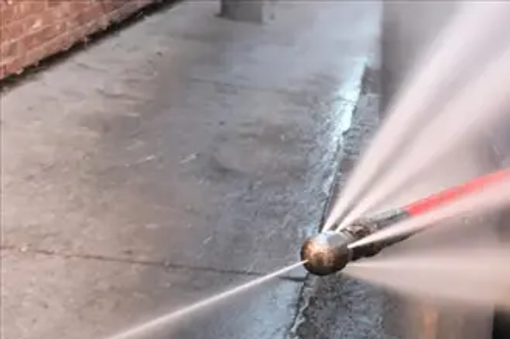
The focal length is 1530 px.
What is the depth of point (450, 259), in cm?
170.4
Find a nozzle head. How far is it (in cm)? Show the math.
Location: (326, 253)
Endpoints: (304, 263), (352, 240)
Apparent span = √((352 − 304)² + (263 − 240)²) = 53 px
Actual span ≈ 5.0 cm
Depth = focal length × actual span ÷ apparent span = 1530 × 5.0 ÷ 53 = 144.3 cm
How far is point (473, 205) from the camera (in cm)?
152.2
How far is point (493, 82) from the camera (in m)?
1.51
